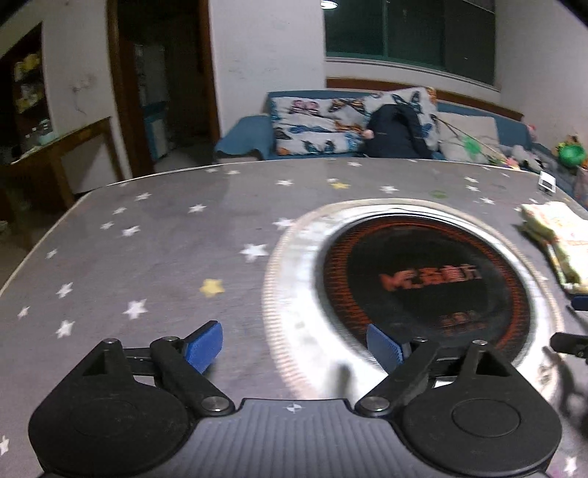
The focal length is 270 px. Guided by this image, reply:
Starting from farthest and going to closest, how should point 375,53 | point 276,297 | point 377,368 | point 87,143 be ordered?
point 375,53
point 87,143
point 276,297
point 377,368

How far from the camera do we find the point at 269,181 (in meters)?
0.390

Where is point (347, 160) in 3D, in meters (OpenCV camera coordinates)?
(0.088, -0.172, 0.461)

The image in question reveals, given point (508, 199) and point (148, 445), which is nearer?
point (148, 445)

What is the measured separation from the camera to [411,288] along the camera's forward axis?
0.225 metres

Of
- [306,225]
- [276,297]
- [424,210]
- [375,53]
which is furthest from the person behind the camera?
[375,53]

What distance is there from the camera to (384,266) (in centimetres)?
24.8

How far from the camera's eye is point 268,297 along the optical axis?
0.713 ft

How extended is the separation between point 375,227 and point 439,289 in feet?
0.352

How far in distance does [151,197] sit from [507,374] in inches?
17.62

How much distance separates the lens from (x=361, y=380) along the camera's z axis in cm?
15.9

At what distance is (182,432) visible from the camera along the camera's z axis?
4.6cm

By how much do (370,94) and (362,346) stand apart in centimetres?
171.1

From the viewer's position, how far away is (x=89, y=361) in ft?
0.229

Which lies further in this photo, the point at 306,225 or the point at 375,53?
the point at 375,53

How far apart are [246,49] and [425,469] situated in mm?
2005

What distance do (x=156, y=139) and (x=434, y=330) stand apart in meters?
3.111

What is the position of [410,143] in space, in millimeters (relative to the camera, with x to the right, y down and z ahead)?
(604, -610, 1285)

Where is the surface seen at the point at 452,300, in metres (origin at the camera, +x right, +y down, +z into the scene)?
(0.136, 0.037, 0.210)

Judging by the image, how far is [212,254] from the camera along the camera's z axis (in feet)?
0.854

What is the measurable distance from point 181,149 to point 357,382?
3.250m

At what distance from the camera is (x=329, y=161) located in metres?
0.453

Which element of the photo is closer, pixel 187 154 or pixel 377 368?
pixel 377 368
